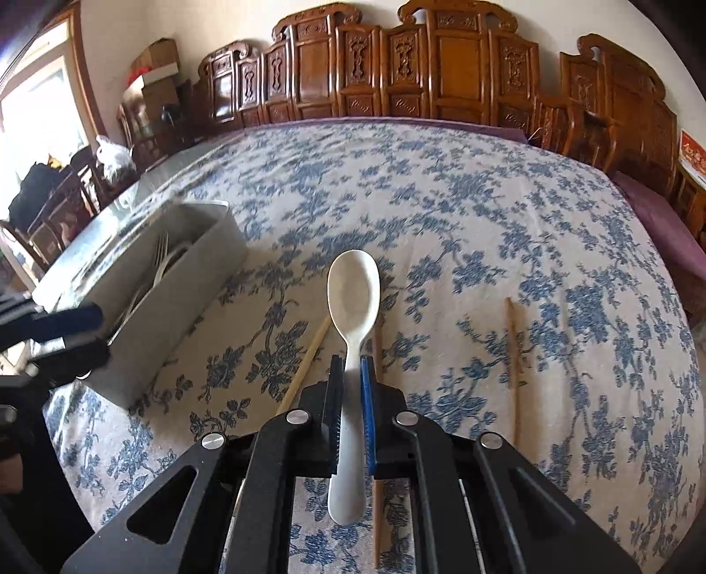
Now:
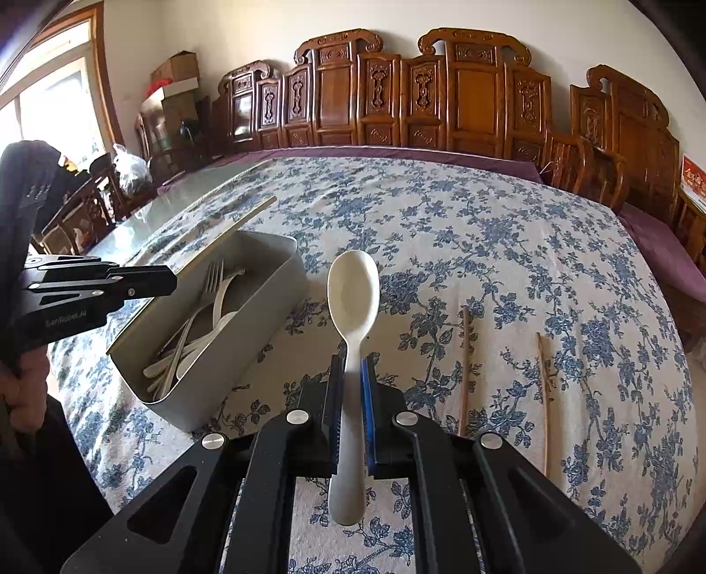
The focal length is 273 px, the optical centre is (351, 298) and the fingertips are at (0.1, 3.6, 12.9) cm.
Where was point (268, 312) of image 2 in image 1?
[195, 282]
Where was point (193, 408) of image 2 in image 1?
[127, 385]
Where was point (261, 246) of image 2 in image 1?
[203, 217]
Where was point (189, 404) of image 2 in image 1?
[124, 382]
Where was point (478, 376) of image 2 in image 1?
[425, 351]
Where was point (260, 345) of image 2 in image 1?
[190, 318]
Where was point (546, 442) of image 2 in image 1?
[512, 440]
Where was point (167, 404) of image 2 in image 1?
[107, 382]
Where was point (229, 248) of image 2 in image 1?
[173, 222]
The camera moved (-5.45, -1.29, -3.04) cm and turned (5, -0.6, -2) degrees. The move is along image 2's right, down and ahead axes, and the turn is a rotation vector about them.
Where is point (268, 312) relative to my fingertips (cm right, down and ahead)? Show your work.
Same point in image 1: (195, 282)
Lens distortion: too large to triangulate
Estimated depth ≈ 23.3 cm
Right of the camera ≈ -7.4 cm
Down from the camera ≈ 1.3 cm
Offset = (right, down, depth) - fingertips = (-7.4, 1.3, 23.3) - (0.1, 3.6, 12.9) = (-7.5, -2.3, 10.4) cm
Between the fingers? no
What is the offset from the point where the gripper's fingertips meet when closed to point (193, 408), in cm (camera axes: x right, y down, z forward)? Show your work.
Same point in image 1: (127, 385)
Lens distortion: too large to triangulate
Estimated depth ≈ 17.0 cm
Right of the camera ≈ -12.1 cm
Down from the camera ≈ 8.4 cm
Offset = (right, down, depth) - fingertips = (-12.1, 8.4, 17.0) - (0.1, 3.6, 12.9) = (-12.2, 4.8, 4.1) cm
Between the fingers? no
